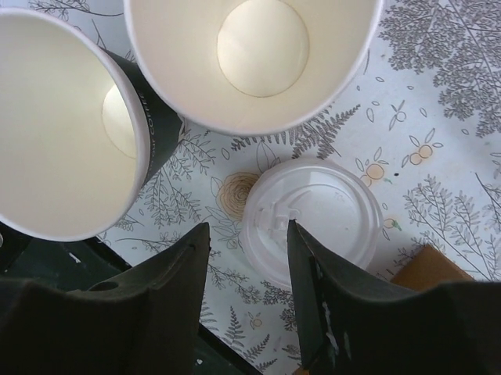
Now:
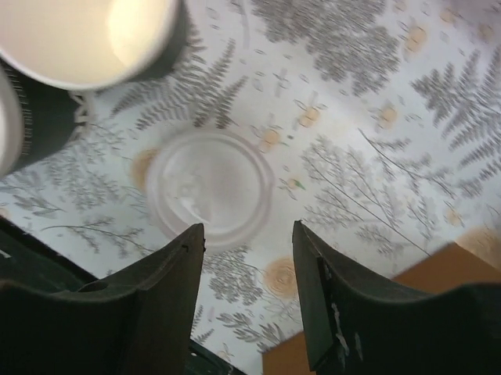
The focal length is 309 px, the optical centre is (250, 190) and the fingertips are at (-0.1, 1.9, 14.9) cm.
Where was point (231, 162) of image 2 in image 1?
[332, 197]
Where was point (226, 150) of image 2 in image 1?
[330, 184]
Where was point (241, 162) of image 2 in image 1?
[343, 198]
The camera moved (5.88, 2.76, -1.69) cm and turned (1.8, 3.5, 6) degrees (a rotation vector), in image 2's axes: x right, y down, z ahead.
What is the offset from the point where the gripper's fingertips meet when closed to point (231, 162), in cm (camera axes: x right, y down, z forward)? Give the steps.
Same point in image 1: (332, 197)
Lens distortion: small
With the camera's turn undone = (332, 197) rotated by (-1.8, -3.5, -6) degrees = (313, 199)
Shift in x = 313 - 231 = 82 px
Pixels from centre = 313 - 250 = 63 px
Depth = (focal length * move right - pixels from centre * move ahead) / shift = (309 * 5.88 - 63 * (-1.69)) / 82 = (1816.92 - (-106.47)) / 82 = 1923.39 / 82 = 23.5 cm
Right of the camera = (x - centre x) * depth / focal length = (231 - 250) * 23.5 / 309 = -1.4 cm
Down from the camera = (y - centre y) * depth / focal length = (162 - 190) * 23.5 / 309 = -2.1 cm
From the fingertips = (right, down, depth) - fingertips = (-1.4, -2.1, 23.5) - (-0.1, 1.9, 14.9) = (-1.3, -4.0, 8.6) cm
Would closing now pinch that exact spot? no
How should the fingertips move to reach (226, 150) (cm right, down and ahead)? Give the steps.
Same point in image 1: (330, 184)
Lens distortion: small
With the camera's turn undone = (330, 184) rotated by (-1.8, -3.5, -6) degrees = (310, 186)
Shift in x = 310 - 226 = 84 px
Pixels from centre = 310 - 250 = 60 px
Depth = (focal length * move right - pixels from centre * move ahead) / shift = (309 * 5.88 - 60 * (-1.69)) / 84 = (1816.92 - (-101.4)) / 84 = 1918.32 / 84 = 22.8 cm
Right of the camera = (x - centre x) * depth / focal length = (226 - 250) * 22.8 / 309 = -1.8 cm
Down from the camera = (y - centre y) * depth / focal length = (150 - 190) * 22.8 / 309 = -3.0 cm
From the fingertips = (right, down, depth) - fingertips = (-1.8, -3.0, 22.8) - (-0.1, 1.9, 14.9) = (-1.7, -4.9, 7.9) cm
Would closing now pinch that exact spot? no
